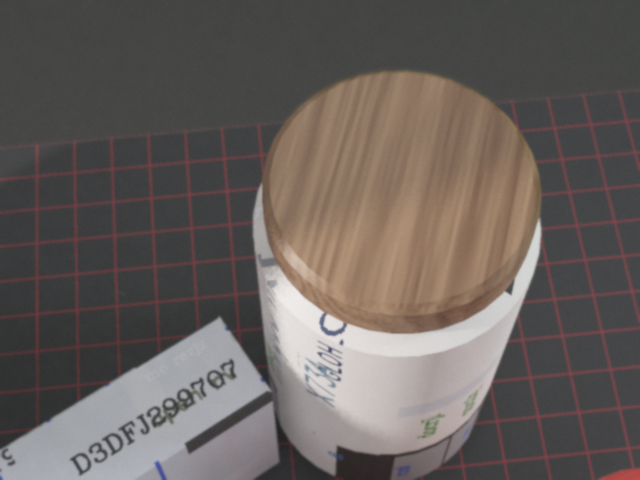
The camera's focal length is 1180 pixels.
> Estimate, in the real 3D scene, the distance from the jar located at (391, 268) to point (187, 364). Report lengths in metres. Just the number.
0.088
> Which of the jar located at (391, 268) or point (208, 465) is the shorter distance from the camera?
jar located at (391, 268)
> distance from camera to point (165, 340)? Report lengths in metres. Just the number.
0.409
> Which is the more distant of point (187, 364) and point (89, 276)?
point (89, 276)
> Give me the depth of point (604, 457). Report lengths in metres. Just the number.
0.391
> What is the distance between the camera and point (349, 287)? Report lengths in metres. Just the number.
0.263
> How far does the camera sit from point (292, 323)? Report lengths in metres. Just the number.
0.288
